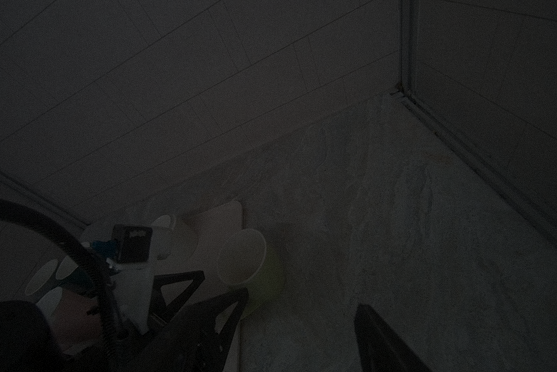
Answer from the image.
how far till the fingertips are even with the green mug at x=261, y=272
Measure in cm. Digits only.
15.5
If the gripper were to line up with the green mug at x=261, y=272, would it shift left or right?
left
